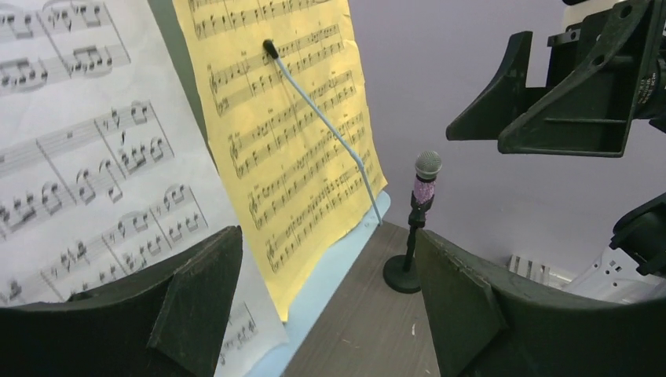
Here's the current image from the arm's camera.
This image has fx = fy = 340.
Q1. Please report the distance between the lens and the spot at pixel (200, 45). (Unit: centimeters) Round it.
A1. 18 cm.

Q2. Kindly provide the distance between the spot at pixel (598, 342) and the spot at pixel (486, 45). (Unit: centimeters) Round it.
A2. 72 cm.

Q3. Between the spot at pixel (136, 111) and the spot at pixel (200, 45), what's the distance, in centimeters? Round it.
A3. 5 cm.

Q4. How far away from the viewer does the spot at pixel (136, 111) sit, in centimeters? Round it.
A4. 15 cm.

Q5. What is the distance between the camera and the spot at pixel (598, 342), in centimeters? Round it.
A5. 5 cm.

